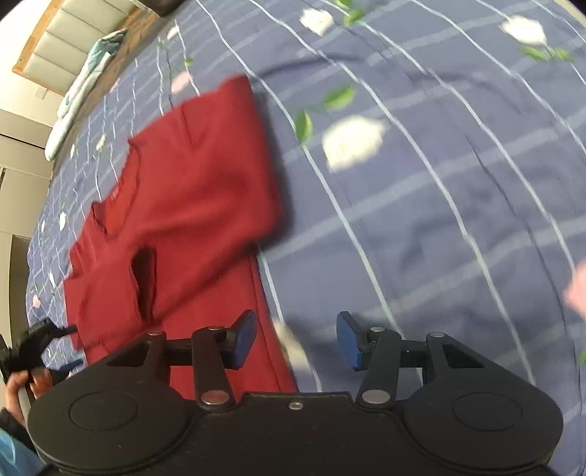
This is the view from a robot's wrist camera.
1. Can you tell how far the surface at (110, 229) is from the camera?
34.5 cm
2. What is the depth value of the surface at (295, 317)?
19.3 cm
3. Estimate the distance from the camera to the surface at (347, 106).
19.6 cm
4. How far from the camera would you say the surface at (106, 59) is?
73.0 cm
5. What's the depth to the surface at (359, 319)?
17.3 cm
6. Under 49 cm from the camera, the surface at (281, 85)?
yes
